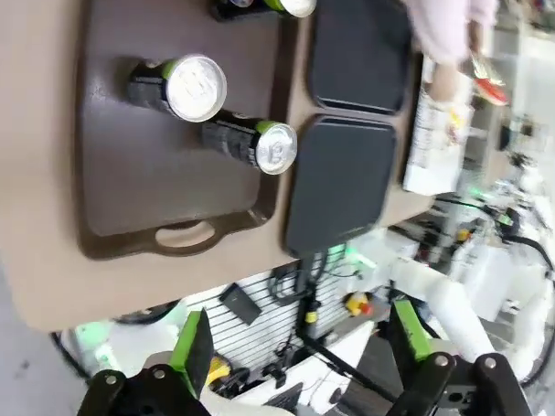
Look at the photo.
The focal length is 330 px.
Please verify whether the lens is less than 170 mm from pixel (x=99, y=175).
No.

Checking: how far is pixel (x=442, y=371) from my camera right now? No need to be exact.
About 80 mm.

Say which is nearer to the lens: pixel (x=533, y=93) or pixel (x=312, y=142).
Pixel (x=312, y=142).

Quick one: depth of pixel (x=369, y=1)? No need to be exact.
About 512 mm.

Depth check: which is nearer the camera, pixel (x=74, y=208) or pixel (x=290, y=188)?
Pixel (x=74, y=208).

